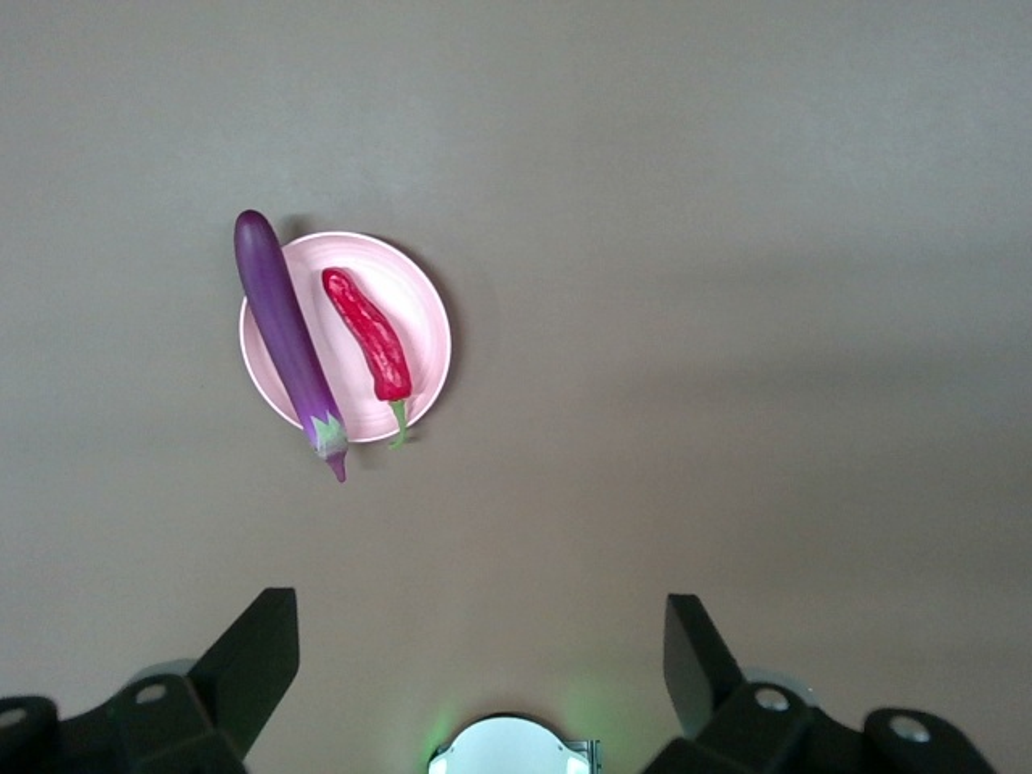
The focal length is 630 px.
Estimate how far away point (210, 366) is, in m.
0.615
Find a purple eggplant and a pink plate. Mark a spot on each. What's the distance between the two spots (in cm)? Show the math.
Purple eggplant: at (274, 305), depth ≈ 52.8 cm
Pink plate: at (392, 281), depth ≈ 57.8 cm
Difference across the image ≈ 9.4 cm
Depth difference = 57.8 − 52.8 = 5.0 cm
Total distance = √(difference across the image² + depth difference²) = √(9.4² + 5.0²) = 10.6 cm
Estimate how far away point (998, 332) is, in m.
0.570
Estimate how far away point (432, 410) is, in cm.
61.8
